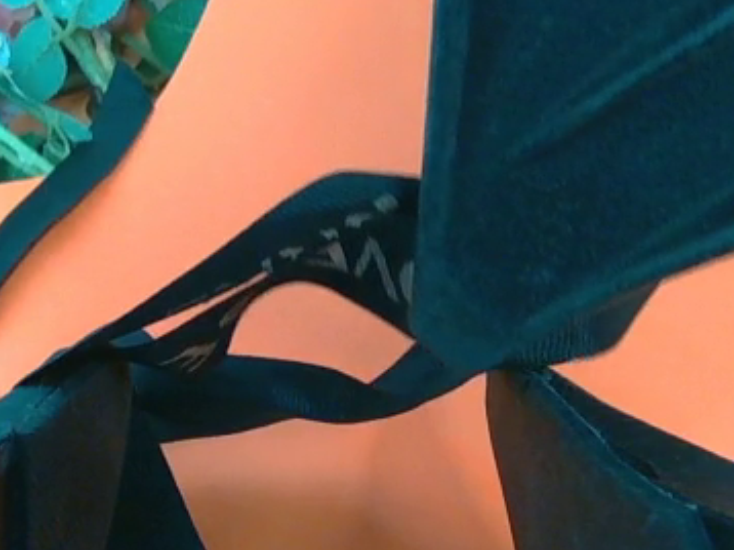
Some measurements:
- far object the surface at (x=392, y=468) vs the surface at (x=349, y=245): the surface at (x=392, y=468)
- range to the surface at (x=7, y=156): 276 millimetres
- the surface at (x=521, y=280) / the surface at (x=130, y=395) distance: 78 millimetres
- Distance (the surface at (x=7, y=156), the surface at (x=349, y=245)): 203 millimetres
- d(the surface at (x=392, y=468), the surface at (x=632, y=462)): 105 millimetres
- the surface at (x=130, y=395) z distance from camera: 146 millimetres
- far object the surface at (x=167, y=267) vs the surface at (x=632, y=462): the surface at (x=167, y=267)
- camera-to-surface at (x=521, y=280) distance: 106 millimetres
